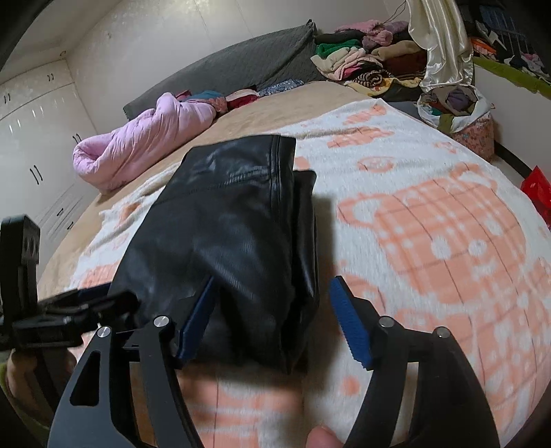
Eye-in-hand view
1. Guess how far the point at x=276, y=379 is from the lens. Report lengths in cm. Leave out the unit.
13.9
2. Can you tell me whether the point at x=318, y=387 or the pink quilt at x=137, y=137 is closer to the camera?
point at x=318, y=387
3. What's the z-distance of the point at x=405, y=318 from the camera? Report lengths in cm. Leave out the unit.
13.3
